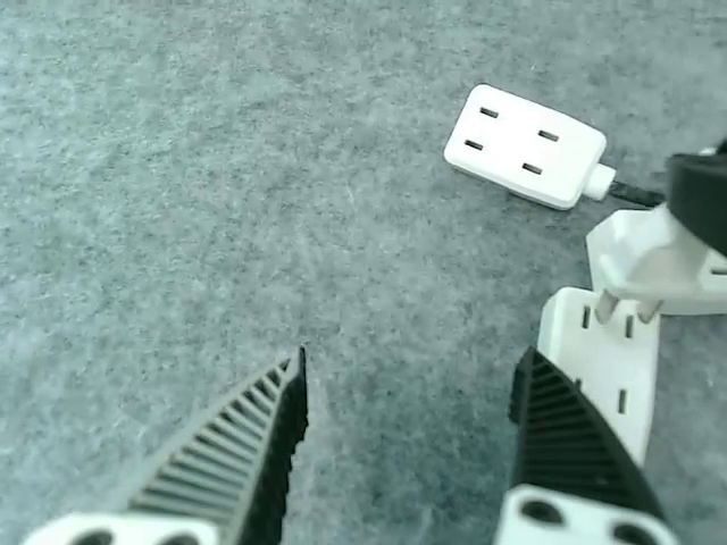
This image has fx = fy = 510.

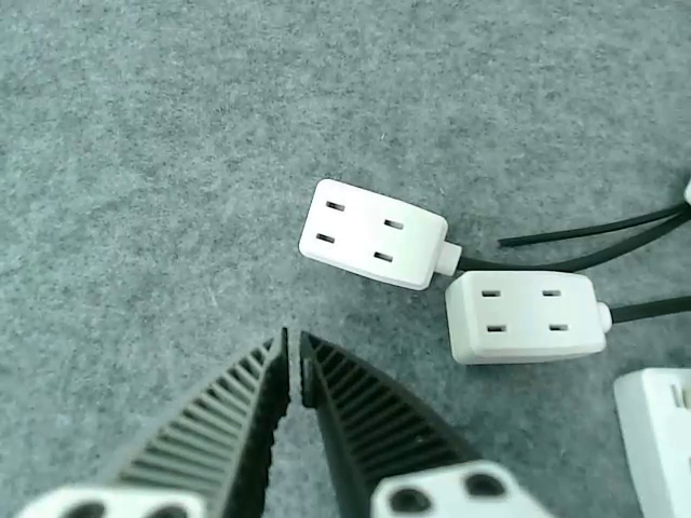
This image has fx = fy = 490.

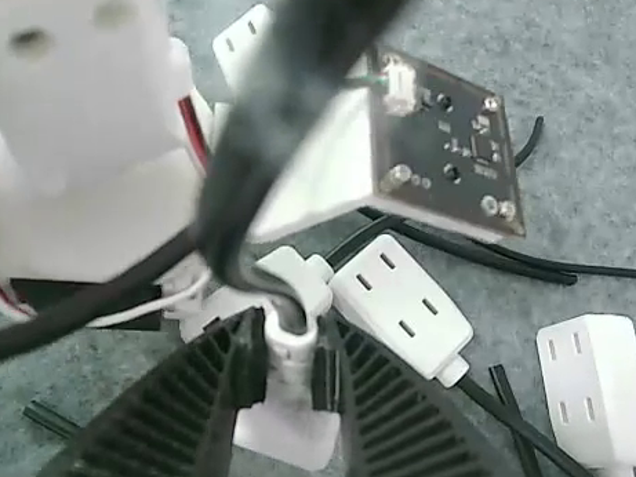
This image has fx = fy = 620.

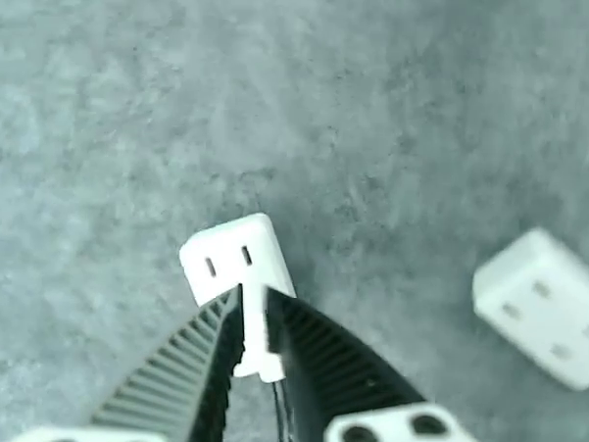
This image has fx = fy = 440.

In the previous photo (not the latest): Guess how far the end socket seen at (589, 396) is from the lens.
8.3 in
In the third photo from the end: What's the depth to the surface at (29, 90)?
9.0 in
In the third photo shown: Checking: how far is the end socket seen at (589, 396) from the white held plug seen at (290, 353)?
5.3 in
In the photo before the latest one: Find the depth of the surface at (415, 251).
9.8 in
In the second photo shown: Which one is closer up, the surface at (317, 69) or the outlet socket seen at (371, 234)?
The outlet socket seen at (371, 234)
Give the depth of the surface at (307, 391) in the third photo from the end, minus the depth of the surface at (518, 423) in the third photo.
-4.3 in
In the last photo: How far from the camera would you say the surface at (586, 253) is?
6.4 in
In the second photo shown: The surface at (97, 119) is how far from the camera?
8.7 in
